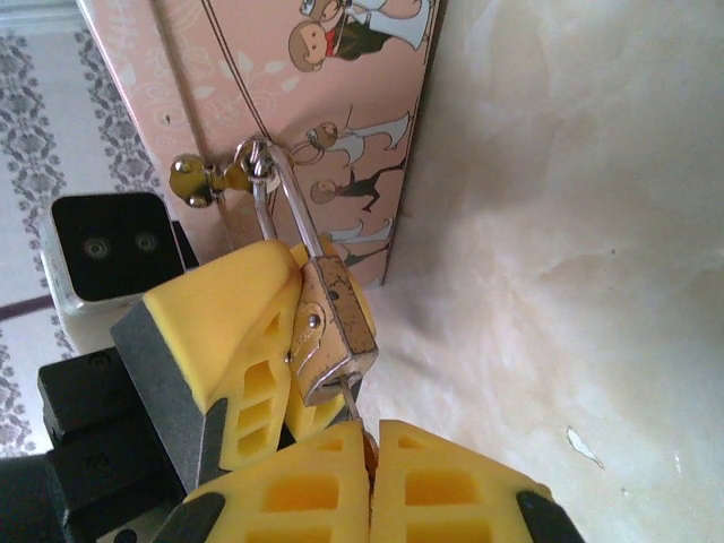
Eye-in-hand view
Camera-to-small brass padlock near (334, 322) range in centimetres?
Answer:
10.2
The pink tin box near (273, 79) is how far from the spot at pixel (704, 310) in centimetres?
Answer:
10.6
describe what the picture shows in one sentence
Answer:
Yellow gripper fingers are at a worn brass padlock hanging from the latch of a pink box with cartoon bride and groom drawings, with a pale marbled surface alongside.
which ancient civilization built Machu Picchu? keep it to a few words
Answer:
The Inca
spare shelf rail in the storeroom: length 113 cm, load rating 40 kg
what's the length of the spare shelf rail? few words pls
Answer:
113 cm
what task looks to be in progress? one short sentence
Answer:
The robot seems to be using a key on the padlock on a pink box.
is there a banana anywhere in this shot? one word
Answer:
No
